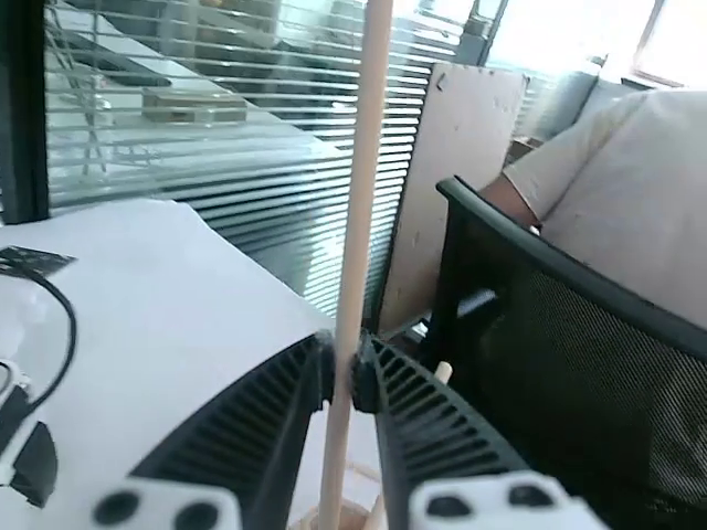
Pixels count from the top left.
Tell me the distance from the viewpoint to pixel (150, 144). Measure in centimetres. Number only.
78

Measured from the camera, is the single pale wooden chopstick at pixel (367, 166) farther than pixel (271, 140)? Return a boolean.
False

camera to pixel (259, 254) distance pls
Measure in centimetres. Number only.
103

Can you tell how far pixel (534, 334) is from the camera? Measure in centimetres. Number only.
62

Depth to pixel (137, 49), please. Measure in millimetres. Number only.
707

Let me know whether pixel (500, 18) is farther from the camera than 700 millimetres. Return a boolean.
True

